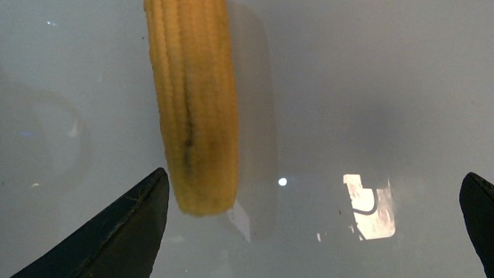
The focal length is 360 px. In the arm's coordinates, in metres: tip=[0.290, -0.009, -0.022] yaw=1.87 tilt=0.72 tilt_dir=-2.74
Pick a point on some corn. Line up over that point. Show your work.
Corn: at (184, 1)
Spot straight below the gripper: (314, 177)
Gap right in the picture: about -0.072 m
Gap up in the picture: about 0.096 m
Picture right, in the arm's axes = (cos(yaw), sin(yaw)) = (cos(1.87), sin(1.87)) = (-0.295, 0.956)
Picture up, in the arm's axes = (-sin(yaw), cos(yaw)) = (-0.956, -0.295)
Move = gap right * picture right + gap up * picture up = -0.072 * (-0.295, 0.956) + 0.096 * (-0.956, -0.295) = (-0.071, -0.097) m
Target = tip + move = (0.290, -0.009) + (-0.071, -0.097) = (0.219, -0.106) m
Length of the move = sqrt((-0.071)^2 + (-0.097)^2) = 0.120 m
Lined up before moving (within 0.02 m)? 0.120 >= 0.02, so no
